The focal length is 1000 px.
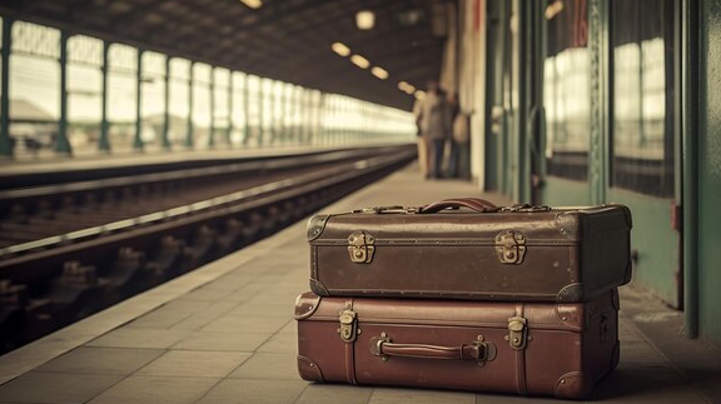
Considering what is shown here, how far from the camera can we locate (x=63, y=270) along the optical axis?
7799mm

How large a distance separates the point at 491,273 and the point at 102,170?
17.8 metres

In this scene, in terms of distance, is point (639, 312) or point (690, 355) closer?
point (690, 355)

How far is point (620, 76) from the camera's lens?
626cm

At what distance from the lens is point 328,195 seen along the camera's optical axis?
813 inches

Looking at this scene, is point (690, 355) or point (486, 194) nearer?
point (690, 355)

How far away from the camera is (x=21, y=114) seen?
3338 centimetres

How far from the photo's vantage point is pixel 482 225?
134 inches

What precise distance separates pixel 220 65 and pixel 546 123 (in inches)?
1143

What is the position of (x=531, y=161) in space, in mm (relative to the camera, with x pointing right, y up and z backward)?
(1641, 385, -9595)

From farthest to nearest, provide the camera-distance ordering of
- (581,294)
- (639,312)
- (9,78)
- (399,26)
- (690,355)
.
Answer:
1. (399,26)
2. (9,78)
3. (639,312)
4. (690,355)
5. (581,294)

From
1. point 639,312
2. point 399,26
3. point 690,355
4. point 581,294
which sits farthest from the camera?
point 399,26

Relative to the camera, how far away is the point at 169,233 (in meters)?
10.6

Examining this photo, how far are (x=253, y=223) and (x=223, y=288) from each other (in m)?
7.76

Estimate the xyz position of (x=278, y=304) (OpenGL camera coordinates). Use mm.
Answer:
(-454, -569, -5552)

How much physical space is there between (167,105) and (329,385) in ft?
99.9

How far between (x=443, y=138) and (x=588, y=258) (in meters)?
16.4

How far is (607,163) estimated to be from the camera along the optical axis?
21.3 ft

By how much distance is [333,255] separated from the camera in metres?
3.64

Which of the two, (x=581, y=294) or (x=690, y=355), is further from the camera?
(x=690, y=355)

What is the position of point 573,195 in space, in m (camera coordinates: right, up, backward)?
(1.65, 0.05, -7.74)

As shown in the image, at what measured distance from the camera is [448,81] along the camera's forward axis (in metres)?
36.1

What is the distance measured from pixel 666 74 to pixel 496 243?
230 cm
